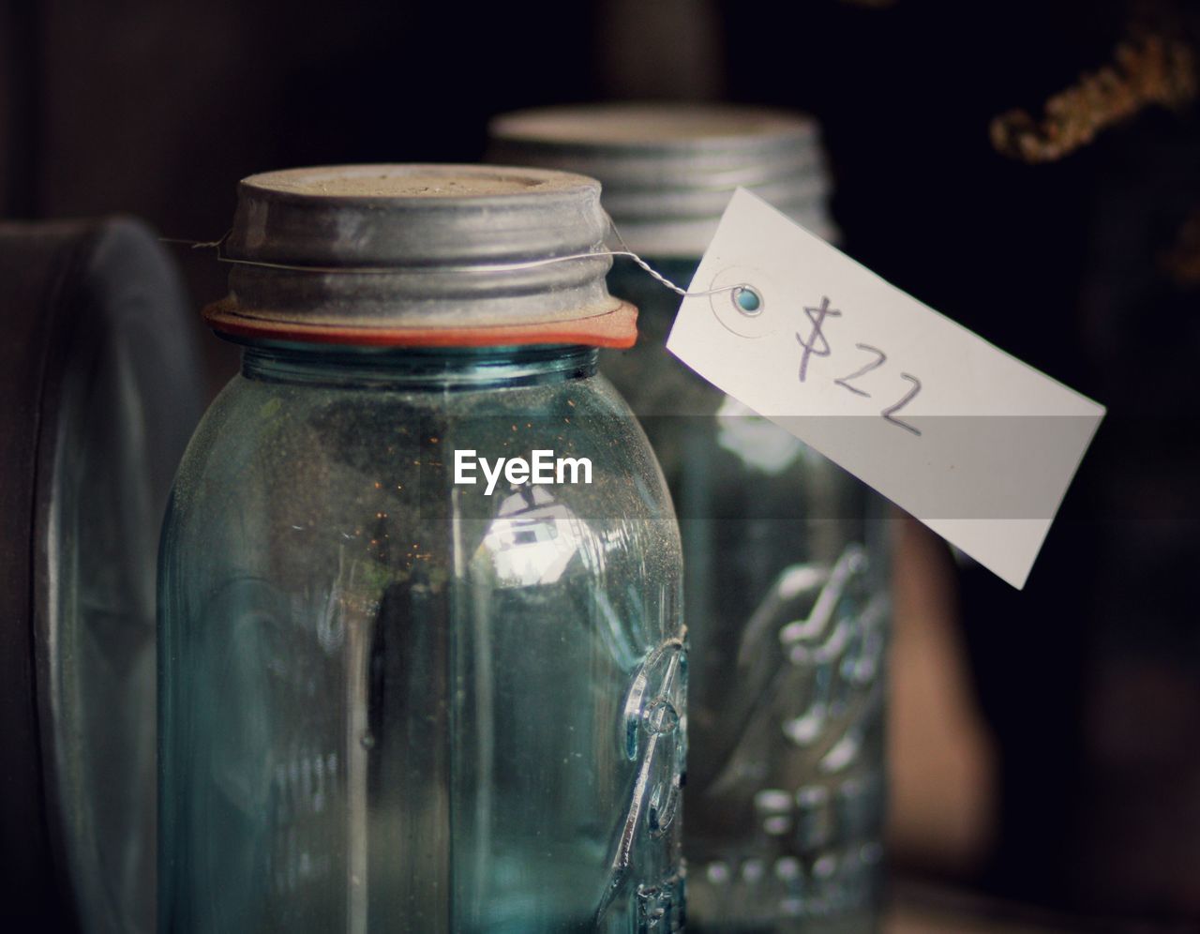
Input: Give me the range from the camera to the orange gasket under lid at 438,338. A rough figure will do.
Output: 40 centimetres.
Input: Give me the range from the camera to the jar neck at 415,367. A rough figure will do.
Output: 42 centimetres.
Input: Give me the range from the camera to the metal jar lid at 415,255. A rough figure will do.
Output: 40 centimetres.
Input: Give me the range from the camera to the thin wire string. A rough figure will do.
Output: 40 centimetres.
Input: Give me the range from the camera to the glass mason jar at 744,536. A rough figure will do.
Output: 57 centimetres.
Input: Give me the range from the camera to the spot at pixel 233,727. A rough figure will do.
Output: 44 centimetres.
Input: Which of these two is further from the camera: the white paper price tag, the spot at pixel 1159,238?
Output: The spot at pixel 1159,238.
Input: At what distance from the camera does the spot at pixel 733,652 appear? A rough figure will do.
Output: 57 centimetres.
